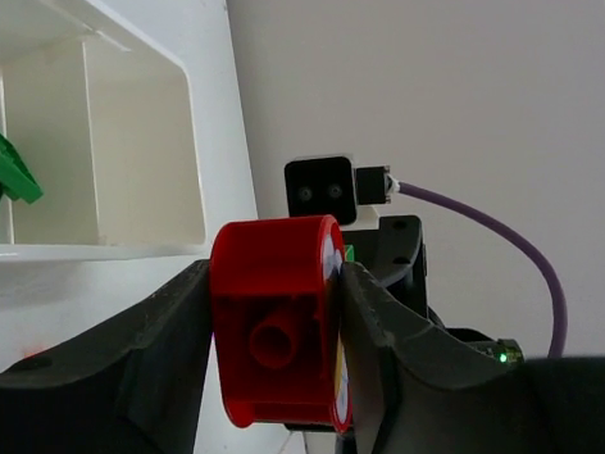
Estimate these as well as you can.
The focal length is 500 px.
[request] Pixel (367, 231) — depth? I need it in cm.
[reply] 25.9 cm.
[request] Distance of pixel (367, 231) relative to pixel (177, 420)? I need it in cm.
[reply] 16.7 cm.
[request] How far from the camera would you say pixel (5, 105) is? I need it in cm.
[reply] 30.6 cm.
[request] Checking: how far is pixel (22, 346) from my camera right now? I need it in cm.
[reply] 30.5 cm.
[request] Which sits further from the lens, pixel (19, 63) or pixel (177, 420)?
[reply] Pixel (19, 63).
[request] Give the 3D distance separating pixel (19, 63) and pixel (63, 335). I need it in cm.
[reply] 17.7 cm.
[request] Next: pixel (382, 412) or pixel (63, 335), which is closer to the camera?
[reply] Pixel (382, 412).
